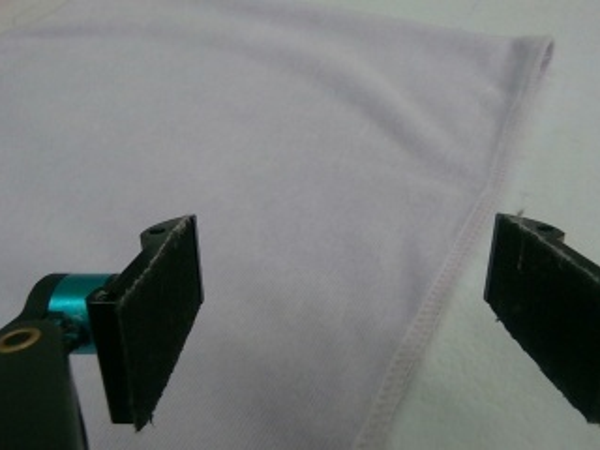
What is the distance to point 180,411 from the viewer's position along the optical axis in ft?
0.428

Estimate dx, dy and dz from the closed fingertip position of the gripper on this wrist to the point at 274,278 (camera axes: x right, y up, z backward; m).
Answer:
(-0.019, -0.014, -0.047)

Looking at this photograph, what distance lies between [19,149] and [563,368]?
26.6cm

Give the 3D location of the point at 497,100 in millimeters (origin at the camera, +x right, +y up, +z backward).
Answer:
(106, 67, -216)

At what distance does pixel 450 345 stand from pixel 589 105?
15.8 centimetres

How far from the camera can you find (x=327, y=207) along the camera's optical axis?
0.589 feet

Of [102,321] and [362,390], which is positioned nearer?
[102,321]

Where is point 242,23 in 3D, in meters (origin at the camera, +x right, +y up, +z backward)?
(-0.042, 0.149, -0.300)

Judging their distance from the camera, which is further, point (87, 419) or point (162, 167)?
point (162, 167)

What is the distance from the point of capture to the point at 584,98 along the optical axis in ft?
0.692

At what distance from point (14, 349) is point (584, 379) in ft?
0.301

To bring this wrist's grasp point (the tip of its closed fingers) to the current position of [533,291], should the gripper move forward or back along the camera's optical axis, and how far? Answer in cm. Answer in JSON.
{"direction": "back", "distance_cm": 3.0}

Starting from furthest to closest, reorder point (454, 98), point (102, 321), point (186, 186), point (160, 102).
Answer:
point (160, 102) → point (454, 98) → point (186, 186) → point (102, 321)

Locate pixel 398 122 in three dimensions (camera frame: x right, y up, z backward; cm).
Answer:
(5.1, 5.3, -21.1)

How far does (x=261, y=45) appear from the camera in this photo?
27.6cm

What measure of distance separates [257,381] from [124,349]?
0.076 m

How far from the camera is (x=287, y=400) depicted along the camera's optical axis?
13.0cm

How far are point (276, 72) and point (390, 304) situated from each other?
169mm

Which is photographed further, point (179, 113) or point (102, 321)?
point (179, 113)

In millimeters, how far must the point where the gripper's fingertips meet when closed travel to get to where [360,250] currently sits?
53

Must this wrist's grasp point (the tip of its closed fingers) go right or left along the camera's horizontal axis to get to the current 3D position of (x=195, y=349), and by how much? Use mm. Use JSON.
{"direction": "left", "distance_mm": 46}

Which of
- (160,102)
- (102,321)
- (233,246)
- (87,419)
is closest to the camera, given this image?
(102,321)

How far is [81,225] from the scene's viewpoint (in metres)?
0.186

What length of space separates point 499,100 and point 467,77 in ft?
0.084

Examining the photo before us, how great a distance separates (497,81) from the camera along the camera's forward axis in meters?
0.226

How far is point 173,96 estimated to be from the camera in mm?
246

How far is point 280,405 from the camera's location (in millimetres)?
129
